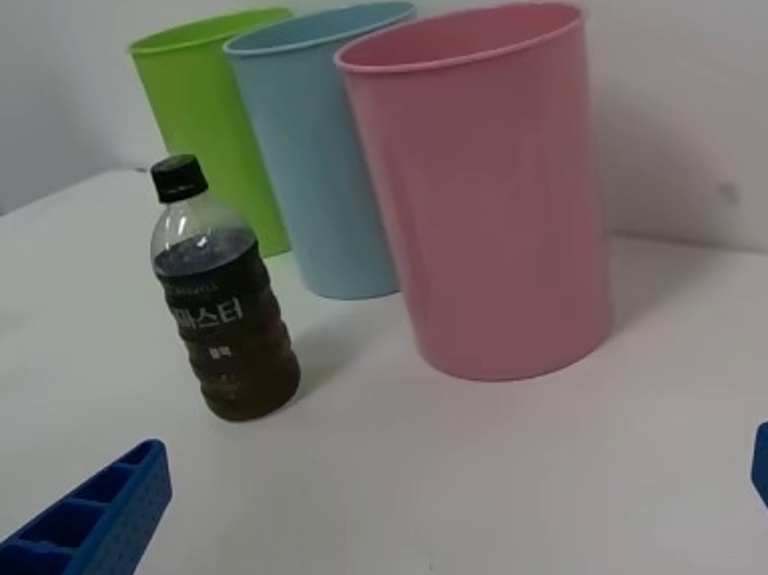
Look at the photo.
Going straight from the bottle at 223,297 to the pink bin at 488,189 covers 18.2 cm.
The bottle at 223,297 is approximately 6.6 cm in width.
In the real world, the longest dimension of the bottle at 223,297 is about 18.6 cm.
